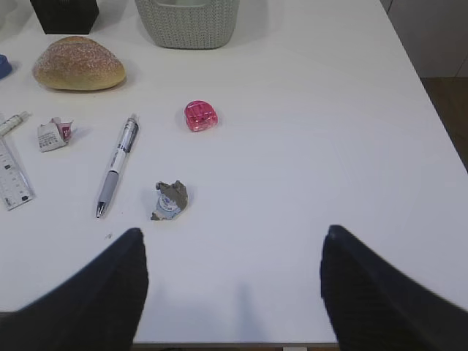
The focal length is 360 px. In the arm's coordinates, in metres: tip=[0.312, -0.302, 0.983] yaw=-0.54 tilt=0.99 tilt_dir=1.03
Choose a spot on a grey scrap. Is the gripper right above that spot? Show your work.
Grey scrap: pixel (170, 199)
Where the gripper would land: (229, 329)
Gap right in the image ≈ -0.059 m
Gap up in the image ≈ 0.120 m
Image right, in the arm's axes = (cos(yaw), sin(yaw)) = (cos(-0.54), sin(-0.54)) = (0.858, -0.514)
Image up, in the arm's axes = (-sin(yaw), cos(yaw)) = (0.514, 0.858)
Move = gap right · image right + gap up · image up = -0.059 · (0.858, -0.514) + 0.120 · (0.514, 0.858) = (0.011, 0.133) m
Goal = tip + move = (0.312, -0.302) + (0.011, 0.133) = (0.323, -0.169) m
Length of the move = √(0.011² + 0.133²) = 0.133 m
Lined up (within 0.02 m)? 0.133 ≥ 0.02, so no
